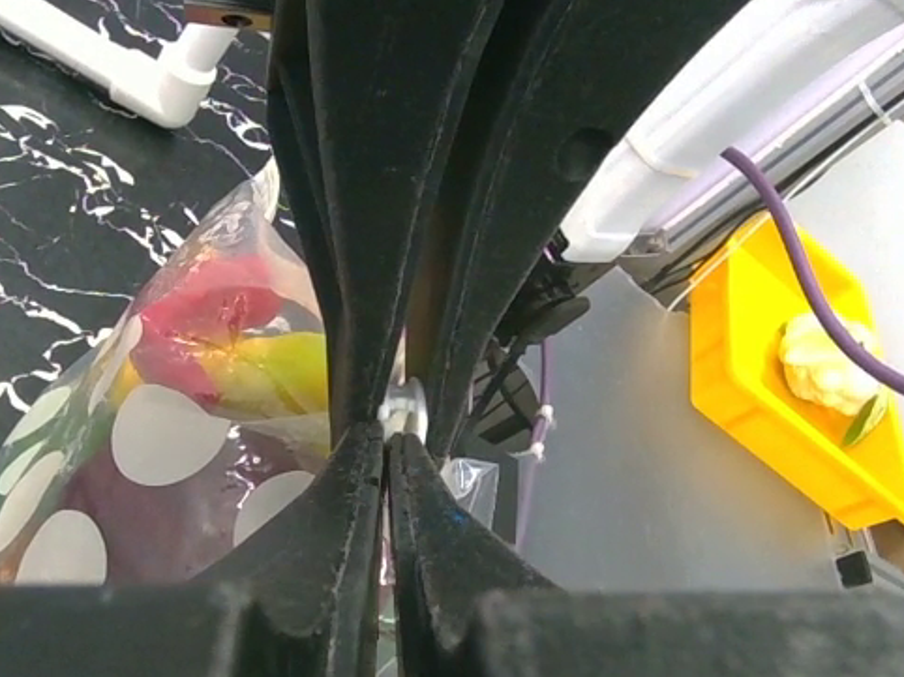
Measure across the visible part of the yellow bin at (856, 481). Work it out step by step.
True span ≈ 27.3 cm
Edges: (709, 277), (872, 524)
Span in the image = √((872 − 709)² + (524 − 277)²) = 296 px
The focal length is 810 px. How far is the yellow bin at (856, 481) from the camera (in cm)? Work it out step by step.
Depth = focal length × true span / span in the image = 810 × 27.3 / 296 = 74.7 cm
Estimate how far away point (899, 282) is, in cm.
244.9
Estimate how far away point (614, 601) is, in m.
0.033
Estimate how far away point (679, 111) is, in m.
0.373
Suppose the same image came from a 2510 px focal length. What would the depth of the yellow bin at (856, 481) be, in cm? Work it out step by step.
Depth = focal length × true span / span in the image = 2510 × 27.3 / 296 = 231.5 cm
